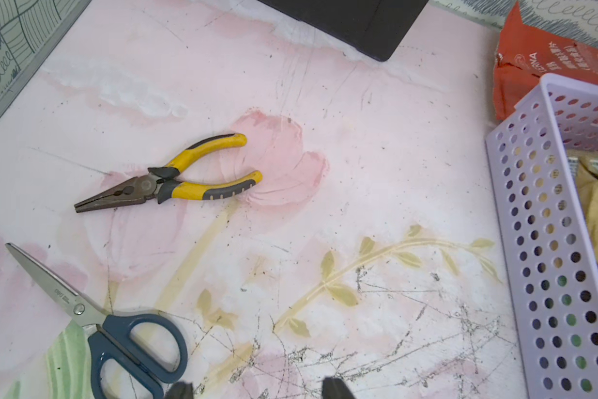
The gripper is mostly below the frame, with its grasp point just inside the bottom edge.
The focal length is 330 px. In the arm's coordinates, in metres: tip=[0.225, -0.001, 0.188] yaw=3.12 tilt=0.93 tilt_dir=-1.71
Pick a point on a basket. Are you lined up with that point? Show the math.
Basket: pixel (569, 343)
Going straight down, the gripper lands at: (223, 388)
Gap right in the image: about 0.263 m
Gap up in the image: about 0.029 m
Image right, in the arm's axes = (cos(yaw), sin(yaw)) = (cos(3.12), sin(3.12)) = (-1.000, 0.022)
Image up, in the arm's axes = (-sin(yaw), cos(yaw)) = (-0.022, -1.000)
Move = gap right * image right + gap up * image up = 0.263 * (-1.000, 0.022) + 0.029 * (-0.022, -1.000) = (-0.264, -0.023) m
Target = tip + move = (0.225, -0.001) + (-0.264, -0.023) = (-0.039, -0.024) m
Distance to move = sqrt((-0.264)^2 + (-0.023)^2) = 0.265 m
Lined up (within 0.02 m)? 0.265 >= 0.02, so no
